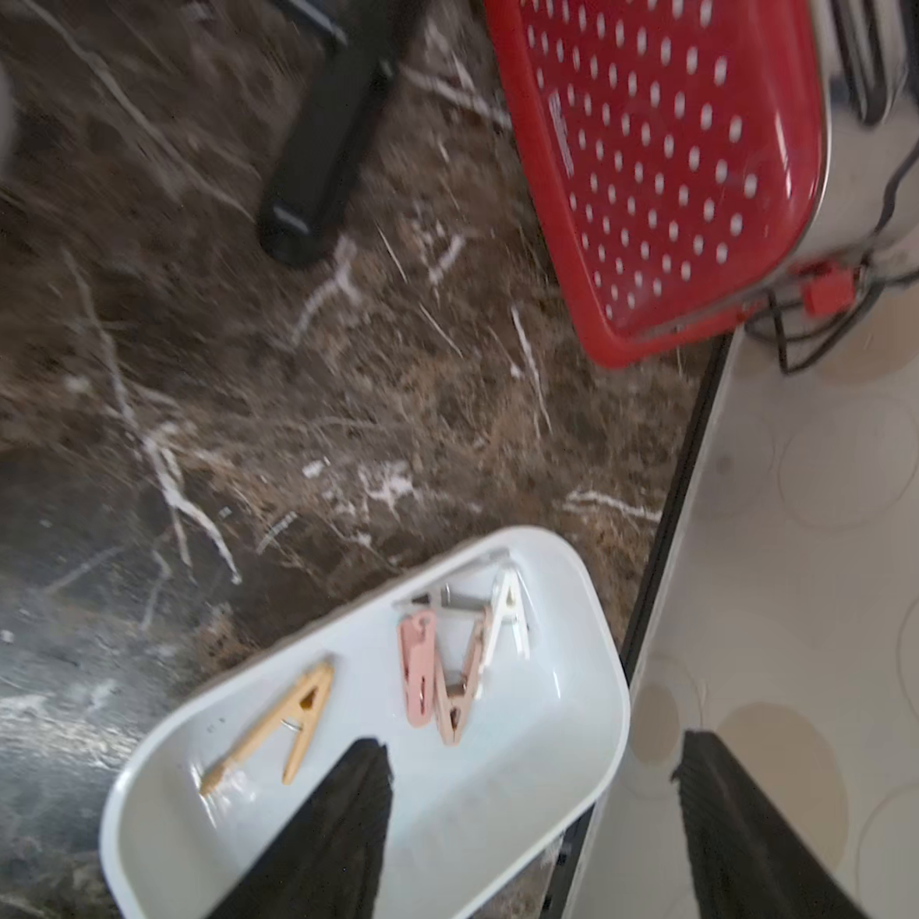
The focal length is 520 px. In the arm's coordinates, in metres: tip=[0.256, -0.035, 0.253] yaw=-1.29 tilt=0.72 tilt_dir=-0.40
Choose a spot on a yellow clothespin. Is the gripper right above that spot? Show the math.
Yellow clothespin: pixel (298, 708)
Where the gripper would land: (358, 604)
Error right in the image ~ -0.020 m
Error up in the image ~ -0.058 m
Image right, in the arm's axes = (cos(yaw), sin(yaw)) = (cos(-1.29), sin(-1.29)) = (0.277, -0.961)
Image up, in the arm's axes = (-sin(yaw), cos(yaw)) = (0.961, 0.277)
Move = error right * image right + error up * image up = -0.020 * (0.277, -0.961) + (-0.058) * (0.961, 0.277) = (-0.061, 0.003) m
New position = tip + move = (0.256, -0.035) + (-0.061, 0.003) = (0.195, -0.032) m
Distance to move = sqrt((-0.061)**2 + 0.003**2) = 0.061 m
Lined up (within 0.02 m)? 0.061 >= 0.02, so no
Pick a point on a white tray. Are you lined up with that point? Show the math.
White tray: pixel (475, 768)
Where the gripper would land: (358, 604)
Error right in the image ~ 0.088 m
Error up in the image ~ -0.114 m
Image right, in the arm's axes = (cos(yaw), sin(yaw)) = (cos(-1.29), sin(-1.29)) = (0.277, -0.961)
Image up, in the arm's axes = (-sin(yaw), cos(yaw)) = (0.961, 0.277)
Move = error right * image right + error up * image up = 0.088 * (0.277, -0.961) + (-0.114) * (0.961, 0.277) = (-0.085, -0.116) m
New position = tip + move = (0.256, -0.035) + (-0.085, -0.116) = (0.171, -0.151) m
Distance to move = sqrt((-0.085)**2 + (-0.116)**2) = 0.144 m
Lined up (within 0.02 m)? 0.144 >= 0.02, so no
